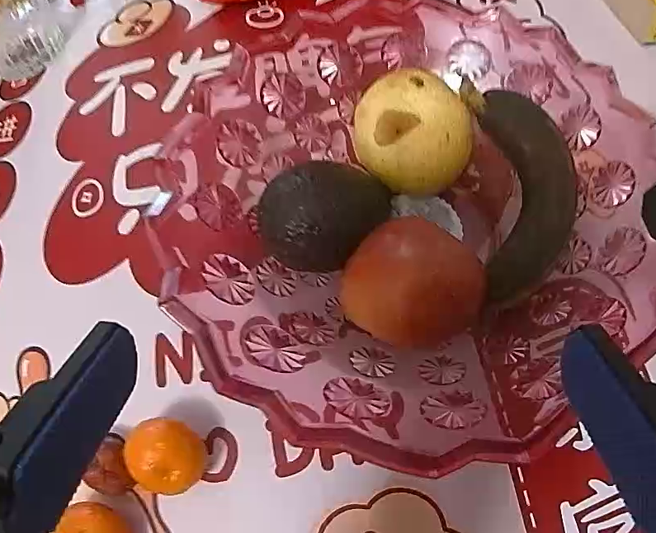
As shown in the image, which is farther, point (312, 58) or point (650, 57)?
point (650, 57)

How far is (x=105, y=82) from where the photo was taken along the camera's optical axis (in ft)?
1.23

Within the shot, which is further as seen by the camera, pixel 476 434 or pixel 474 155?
pixel 474 155

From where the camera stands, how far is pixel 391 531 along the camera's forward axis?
0.759 ft

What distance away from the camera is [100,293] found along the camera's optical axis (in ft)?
0.97

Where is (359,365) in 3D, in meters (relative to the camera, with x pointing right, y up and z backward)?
(0.015, -0.047, -0.239)

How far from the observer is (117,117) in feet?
1.17

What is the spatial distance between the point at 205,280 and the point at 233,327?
27 mm

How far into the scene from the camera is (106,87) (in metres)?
0.37

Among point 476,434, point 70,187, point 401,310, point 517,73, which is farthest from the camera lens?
point 70,187

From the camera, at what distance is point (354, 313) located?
0.779 feet

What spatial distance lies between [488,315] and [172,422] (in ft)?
0.55

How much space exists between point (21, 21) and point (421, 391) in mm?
423

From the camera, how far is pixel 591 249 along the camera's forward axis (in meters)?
0.25

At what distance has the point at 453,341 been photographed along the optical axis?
253 mm

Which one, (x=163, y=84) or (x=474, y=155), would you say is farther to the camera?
(x=163, y=84)

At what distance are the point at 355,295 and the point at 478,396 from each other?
0.07 m

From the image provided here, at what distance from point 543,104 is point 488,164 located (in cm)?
5.3

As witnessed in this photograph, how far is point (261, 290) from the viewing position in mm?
254

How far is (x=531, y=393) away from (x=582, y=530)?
3.91 inches

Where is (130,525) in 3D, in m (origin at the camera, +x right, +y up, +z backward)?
(-0.106, -0.145, -0.237)

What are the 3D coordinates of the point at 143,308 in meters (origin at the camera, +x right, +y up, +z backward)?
(-0.110, -0.028, -0.290)

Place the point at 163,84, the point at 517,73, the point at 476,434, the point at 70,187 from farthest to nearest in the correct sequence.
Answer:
the point at 163,84
the point at 70,187
the point at 517,73
the point at 476,434
